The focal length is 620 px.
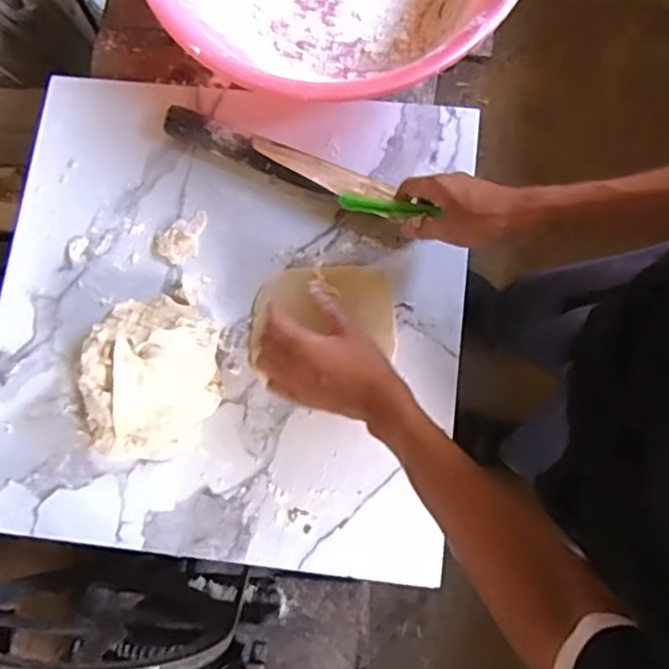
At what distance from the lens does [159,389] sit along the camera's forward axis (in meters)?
0.59

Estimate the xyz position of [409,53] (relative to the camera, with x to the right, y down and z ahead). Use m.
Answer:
(0.086, -0.322, 0.673)

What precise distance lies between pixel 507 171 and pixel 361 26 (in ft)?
3.24

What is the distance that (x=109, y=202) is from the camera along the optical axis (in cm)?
69.5

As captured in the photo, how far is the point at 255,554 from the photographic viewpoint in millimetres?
635

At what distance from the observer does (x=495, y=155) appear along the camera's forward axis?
1.56 metres

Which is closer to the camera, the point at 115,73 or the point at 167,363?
the point at 167,363

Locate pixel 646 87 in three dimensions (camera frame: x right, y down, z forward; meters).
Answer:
(0.869, -0.688, 1.591)

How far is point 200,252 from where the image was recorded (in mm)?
672

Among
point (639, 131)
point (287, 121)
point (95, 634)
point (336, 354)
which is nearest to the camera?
point (336, 354)

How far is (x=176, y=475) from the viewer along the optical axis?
65.3cm

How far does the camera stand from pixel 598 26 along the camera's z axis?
1.59 meters

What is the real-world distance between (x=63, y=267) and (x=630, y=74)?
1.59m

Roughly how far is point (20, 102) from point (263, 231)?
56.6 centimetres

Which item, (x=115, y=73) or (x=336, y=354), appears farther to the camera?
(x=115, y=73)

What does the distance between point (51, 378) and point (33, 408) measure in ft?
0.11

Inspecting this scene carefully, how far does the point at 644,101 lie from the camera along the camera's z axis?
1591 millimetres

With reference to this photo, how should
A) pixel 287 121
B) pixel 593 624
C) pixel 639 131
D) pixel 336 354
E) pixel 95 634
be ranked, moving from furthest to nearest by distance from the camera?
pixel 639 131 → pixel 287 121 → pixel 95 634 → pixel 336 354 → pixel 593 624

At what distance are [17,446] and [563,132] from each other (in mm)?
1472

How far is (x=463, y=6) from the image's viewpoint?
67.2 cm

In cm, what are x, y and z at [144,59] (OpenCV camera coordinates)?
(-22.3, -32.5, 71.6)

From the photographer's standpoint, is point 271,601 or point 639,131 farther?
point 639,131

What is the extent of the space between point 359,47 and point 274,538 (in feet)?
1.76
